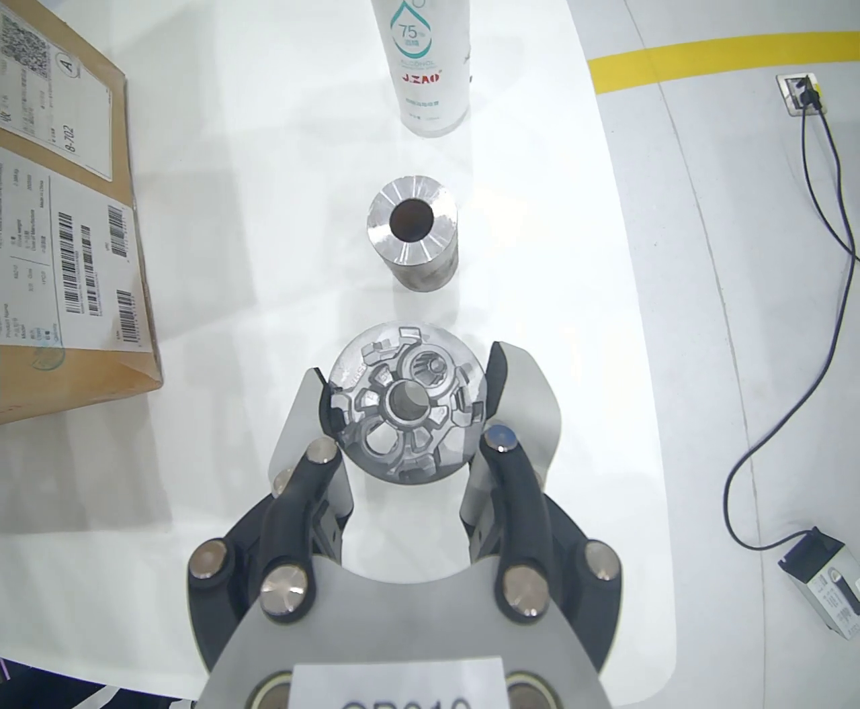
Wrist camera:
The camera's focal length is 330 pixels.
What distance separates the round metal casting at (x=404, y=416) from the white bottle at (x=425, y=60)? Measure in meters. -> About 0.148 meters, straight-line.
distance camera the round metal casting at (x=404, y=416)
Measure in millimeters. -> It's roughly 108 millimeters from the lens.
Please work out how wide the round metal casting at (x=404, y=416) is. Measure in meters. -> About 0.052 meters across.
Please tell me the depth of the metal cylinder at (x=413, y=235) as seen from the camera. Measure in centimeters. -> It's roughly 13.6 centimeters from the lens.
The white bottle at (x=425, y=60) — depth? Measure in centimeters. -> Close to 12.9 centimeters.
